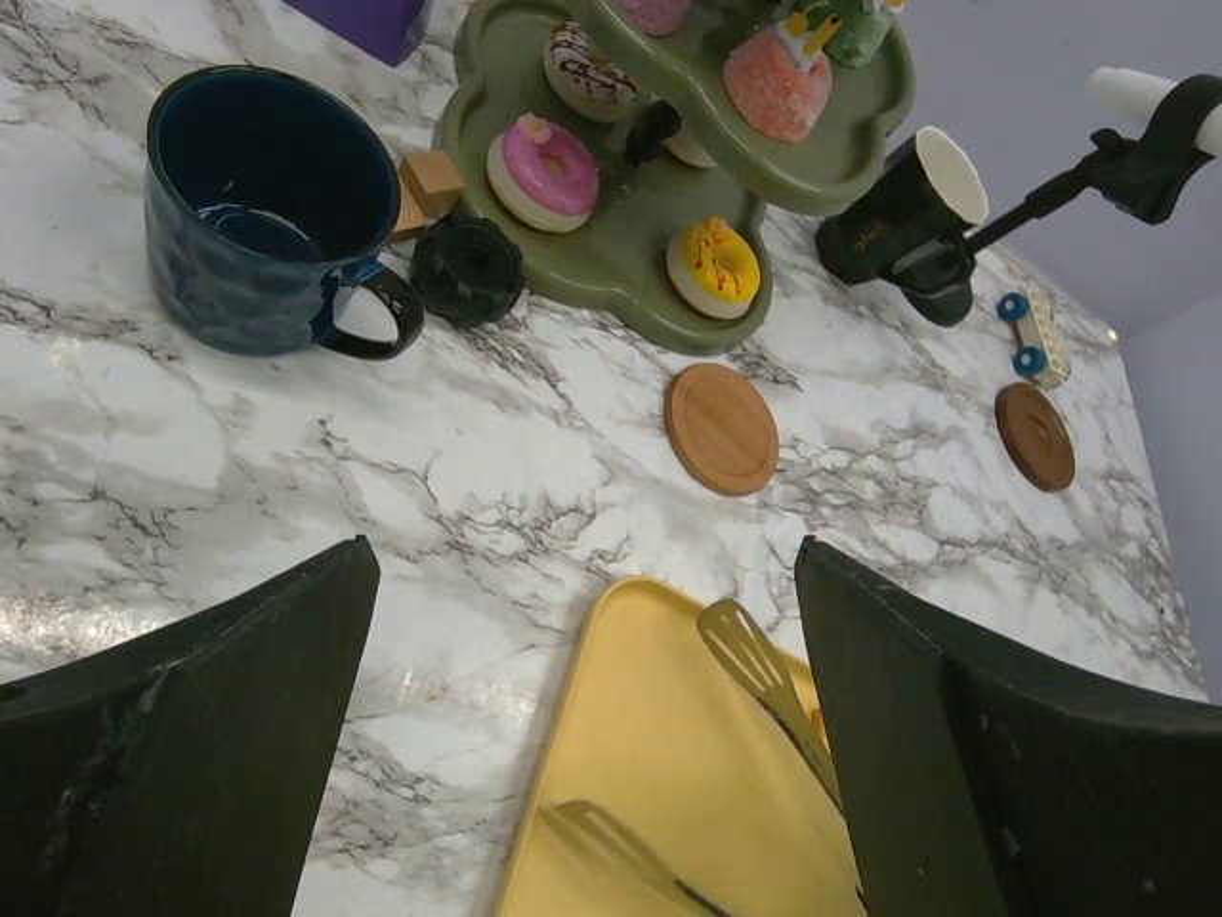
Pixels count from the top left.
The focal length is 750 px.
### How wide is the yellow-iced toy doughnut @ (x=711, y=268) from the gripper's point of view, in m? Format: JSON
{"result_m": 0.066}

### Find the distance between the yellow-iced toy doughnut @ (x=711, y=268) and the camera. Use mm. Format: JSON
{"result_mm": 481}

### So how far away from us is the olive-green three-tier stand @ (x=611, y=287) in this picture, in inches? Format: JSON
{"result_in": 17.9}

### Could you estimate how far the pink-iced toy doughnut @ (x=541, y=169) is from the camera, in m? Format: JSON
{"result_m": 0.428}

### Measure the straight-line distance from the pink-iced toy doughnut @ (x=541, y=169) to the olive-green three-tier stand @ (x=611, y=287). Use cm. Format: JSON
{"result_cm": 7.9}

